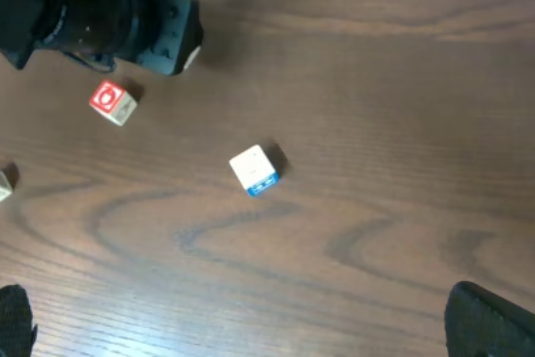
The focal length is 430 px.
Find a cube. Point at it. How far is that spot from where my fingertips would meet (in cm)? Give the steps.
Where the fingertips would meet: pixel (231, 317), depth ~ 9.5 cm
Cube: pixel (112, 103), depth ~ 42.1 cm
Ahead = object depth - fingertip depth = 42.1 - 9.5 = 32.6 cm
Right of the fingertips ~ -11.8 cm
Down from the fingertips ~ -9.2 cm
Total distance = sqrt(ahead**2 + right**2 + down**2) = sqrt(32.6**2 + (-11.8)**2 + (-9.2)**2) = 35.9 cm
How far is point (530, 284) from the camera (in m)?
0.325
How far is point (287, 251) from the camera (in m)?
0.371
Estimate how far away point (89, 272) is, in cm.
40.1
